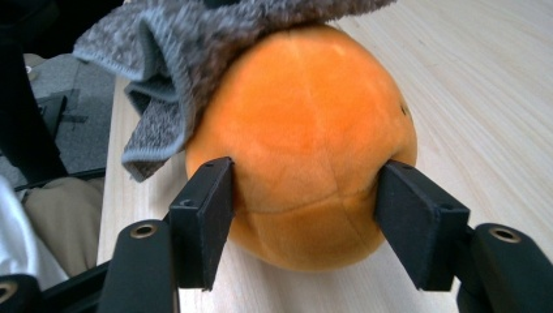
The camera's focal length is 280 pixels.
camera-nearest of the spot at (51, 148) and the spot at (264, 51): The spot at (264, 51).
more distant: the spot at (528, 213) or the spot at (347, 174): The spot at (528, 213).
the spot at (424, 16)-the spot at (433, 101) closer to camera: The spot at (433, 101).
